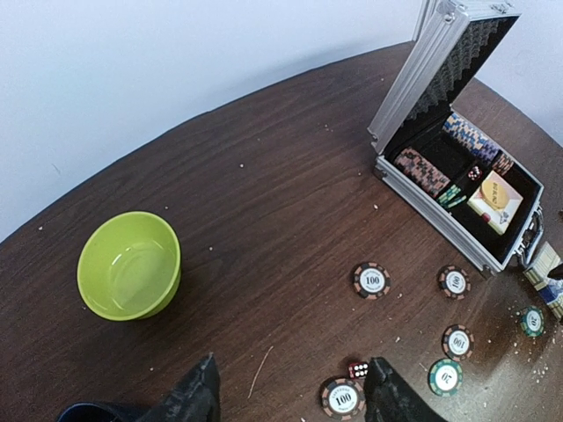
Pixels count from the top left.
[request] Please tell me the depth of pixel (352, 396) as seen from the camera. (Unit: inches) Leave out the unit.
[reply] 9.3
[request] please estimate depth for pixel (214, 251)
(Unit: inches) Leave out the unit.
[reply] 12.4
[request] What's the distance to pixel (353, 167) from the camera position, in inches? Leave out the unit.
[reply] 15.2
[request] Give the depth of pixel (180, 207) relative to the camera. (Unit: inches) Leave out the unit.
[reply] 13.6
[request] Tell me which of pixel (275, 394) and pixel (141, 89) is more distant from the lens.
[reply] pixel (141, 89)
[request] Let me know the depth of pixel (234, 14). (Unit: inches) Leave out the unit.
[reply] 14.0
